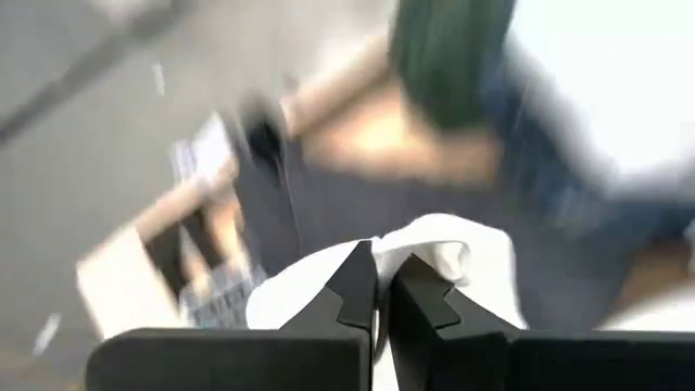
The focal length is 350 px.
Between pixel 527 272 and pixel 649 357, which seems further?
pixel 527 272

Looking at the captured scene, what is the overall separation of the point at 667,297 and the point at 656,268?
1.20 inches

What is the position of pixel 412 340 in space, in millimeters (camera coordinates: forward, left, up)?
(71, -12, -29)

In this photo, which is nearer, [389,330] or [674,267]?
[389,330]

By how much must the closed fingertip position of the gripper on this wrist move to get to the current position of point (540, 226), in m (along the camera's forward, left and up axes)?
(0.300, -0.212, -0.013)

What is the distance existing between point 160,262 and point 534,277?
479 mm

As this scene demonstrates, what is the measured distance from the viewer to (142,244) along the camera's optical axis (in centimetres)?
49.1

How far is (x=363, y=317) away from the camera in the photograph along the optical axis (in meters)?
0.062

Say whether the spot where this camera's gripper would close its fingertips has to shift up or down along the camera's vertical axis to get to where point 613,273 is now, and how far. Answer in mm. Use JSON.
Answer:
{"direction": "down", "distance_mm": 64}

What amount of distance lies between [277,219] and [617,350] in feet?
1.471

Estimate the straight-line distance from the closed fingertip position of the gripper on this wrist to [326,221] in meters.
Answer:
0.352

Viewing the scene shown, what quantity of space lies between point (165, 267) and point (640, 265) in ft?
1.912

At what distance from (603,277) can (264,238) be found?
1.319 feet

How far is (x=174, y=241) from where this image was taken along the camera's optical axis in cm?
48.4

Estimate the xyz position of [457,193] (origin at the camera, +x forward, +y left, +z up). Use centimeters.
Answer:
(44.2, -13.5, 0.6)

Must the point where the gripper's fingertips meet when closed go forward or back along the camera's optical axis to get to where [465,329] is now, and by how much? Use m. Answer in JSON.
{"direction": "back", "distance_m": 0.052}

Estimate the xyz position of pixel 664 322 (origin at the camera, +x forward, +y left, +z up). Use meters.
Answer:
(0.368, -0.332, -0.130)

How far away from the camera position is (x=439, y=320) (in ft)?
0.198

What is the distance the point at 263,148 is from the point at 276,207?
0.304ft

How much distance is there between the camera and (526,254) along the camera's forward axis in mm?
406

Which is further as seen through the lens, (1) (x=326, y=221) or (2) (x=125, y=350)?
(1) (x=326, y=221)

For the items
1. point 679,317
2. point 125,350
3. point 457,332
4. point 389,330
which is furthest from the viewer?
point 679,317

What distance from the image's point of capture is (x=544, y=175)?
391 millimetres

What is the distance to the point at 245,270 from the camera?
45.4 centimetres

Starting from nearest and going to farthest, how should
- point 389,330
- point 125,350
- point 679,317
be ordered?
point 125,350 → point 389,330 → point 679,317

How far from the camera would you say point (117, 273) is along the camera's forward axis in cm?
49.0

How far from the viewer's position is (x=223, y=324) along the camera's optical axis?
437 millimetres
